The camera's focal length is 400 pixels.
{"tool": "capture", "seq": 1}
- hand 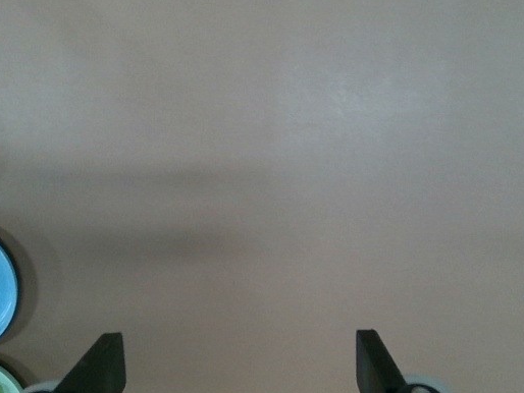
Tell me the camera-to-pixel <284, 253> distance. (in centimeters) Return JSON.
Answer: {"answer_cm": 54.2}
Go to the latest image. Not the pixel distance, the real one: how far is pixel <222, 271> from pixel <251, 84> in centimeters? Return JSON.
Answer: {"answer_cm": 25.5}
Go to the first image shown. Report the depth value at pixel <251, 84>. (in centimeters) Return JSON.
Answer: {"answer_cm": 51.2}
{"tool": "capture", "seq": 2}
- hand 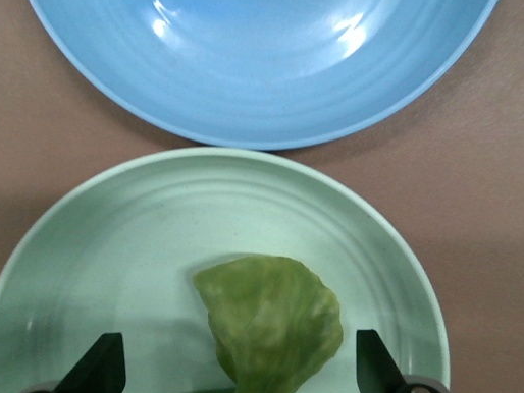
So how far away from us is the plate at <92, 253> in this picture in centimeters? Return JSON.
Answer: {"answer_cm": 17.7}
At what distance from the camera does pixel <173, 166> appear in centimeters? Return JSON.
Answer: {"answer_cm": 16.0}
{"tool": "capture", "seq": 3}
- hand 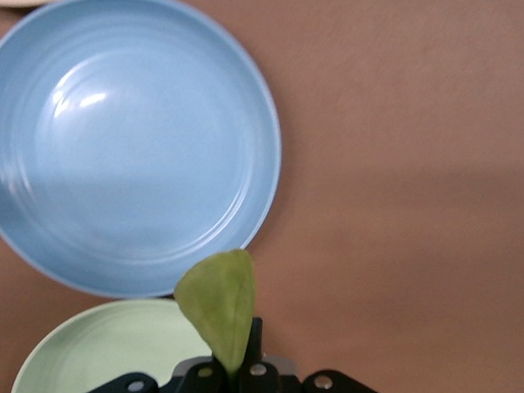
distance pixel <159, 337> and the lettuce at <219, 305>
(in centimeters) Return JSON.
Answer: {"answer_cm": 18.9}
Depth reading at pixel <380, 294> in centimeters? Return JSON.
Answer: {"answer_cm": 30.7}
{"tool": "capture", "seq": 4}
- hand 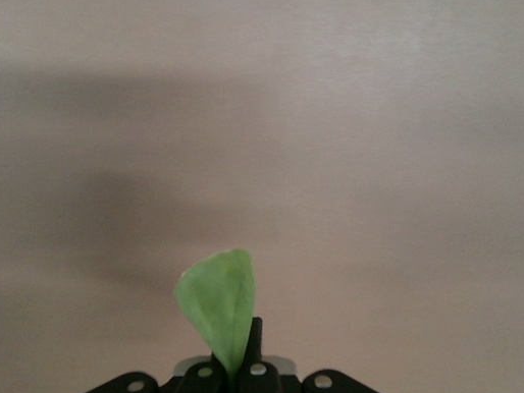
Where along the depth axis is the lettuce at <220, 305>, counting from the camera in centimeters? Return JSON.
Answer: {"answer_cm": 13.4}
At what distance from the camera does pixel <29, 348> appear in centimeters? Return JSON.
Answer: {"answer_cm": 32.9}
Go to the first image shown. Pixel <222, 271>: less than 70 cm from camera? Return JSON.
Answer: {"answer": true}
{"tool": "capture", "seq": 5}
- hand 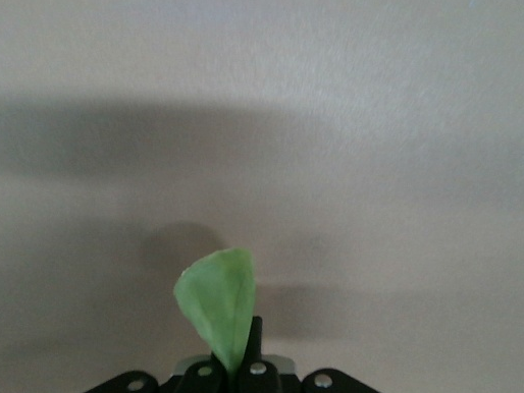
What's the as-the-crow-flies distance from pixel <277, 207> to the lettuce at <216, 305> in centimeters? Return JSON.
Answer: {"answer_cm": 5.3}
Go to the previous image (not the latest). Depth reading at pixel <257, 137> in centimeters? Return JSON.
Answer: {"answer_cm": 28.6}
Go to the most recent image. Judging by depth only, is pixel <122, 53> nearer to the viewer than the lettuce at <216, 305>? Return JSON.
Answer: {"answer": false}
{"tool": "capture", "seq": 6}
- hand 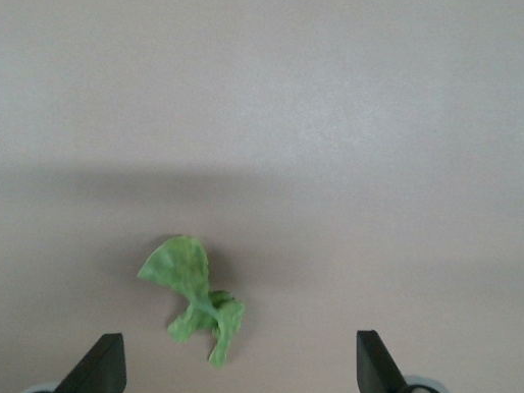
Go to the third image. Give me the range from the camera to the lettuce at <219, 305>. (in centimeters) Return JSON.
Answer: {"answer_cm": 13.3}
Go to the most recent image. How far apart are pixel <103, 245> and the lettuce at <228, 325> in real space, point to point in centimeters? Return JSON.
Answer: {"answer_cm": 13.5}
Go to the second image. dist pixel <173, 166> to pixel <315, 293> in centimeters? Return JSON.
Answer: {"answer_cm": 7.9}
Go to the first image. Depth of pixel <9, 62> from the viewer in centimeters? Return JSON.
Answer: {"answer_cm": 52.0}
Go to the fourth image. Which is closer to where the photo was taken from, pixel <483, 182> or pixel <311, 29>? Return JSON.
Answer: {"answer": "pixel <311, 29>"}
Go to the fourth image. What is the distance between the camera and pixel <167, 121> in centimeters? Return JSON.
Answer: {"answer_cm": 27.9}
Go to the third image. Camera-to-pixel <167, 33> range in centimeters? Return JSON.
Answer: {"answer_cm": 25.3}
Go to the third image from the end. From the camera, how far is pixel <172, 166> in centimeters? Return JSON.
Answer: {"answer_cm": 28.9}
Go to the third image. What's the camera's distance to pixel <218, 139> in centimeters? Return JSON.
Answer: {"answer_cm": 27.2}
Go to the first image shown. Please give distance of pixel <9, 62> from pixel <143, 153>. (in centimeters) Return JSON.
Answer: {"answer_cm": 21.1}
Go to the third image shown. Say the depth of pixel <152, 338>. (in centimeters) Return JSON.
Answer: {"answer_cm": 29.7}
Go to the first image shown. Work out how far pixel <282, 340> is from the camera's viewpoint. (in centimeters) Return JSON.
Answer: {"answer_cm": 56.1}
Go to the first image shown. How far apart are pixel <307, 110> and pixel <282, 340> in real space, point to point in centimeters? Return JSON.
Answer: {"answer_cm": 32.3}
